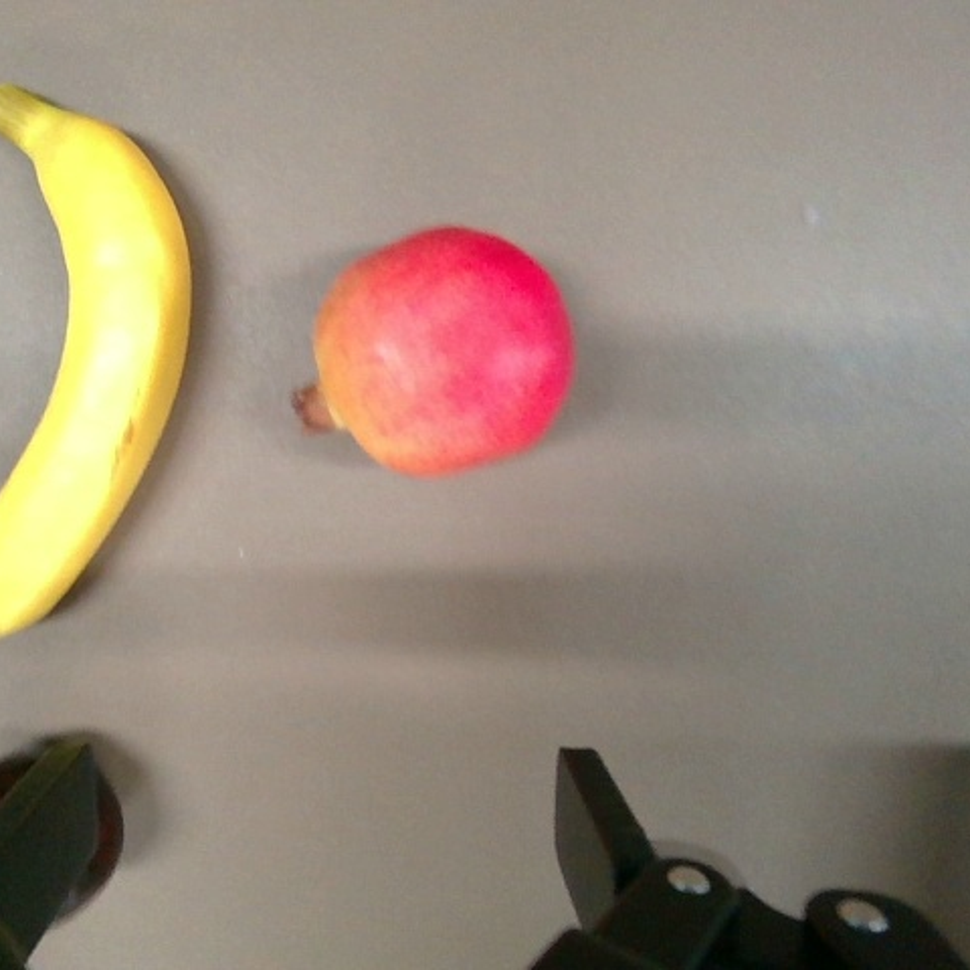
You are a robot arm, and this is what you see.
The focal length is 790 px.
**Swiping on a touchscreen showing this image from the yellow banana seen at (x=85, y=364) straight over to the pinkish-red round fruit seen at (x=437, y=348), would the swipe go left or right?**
right

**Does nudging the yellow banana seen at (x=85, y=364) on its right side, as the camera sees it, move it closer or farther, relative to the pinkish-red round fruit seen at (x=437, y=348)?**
farther

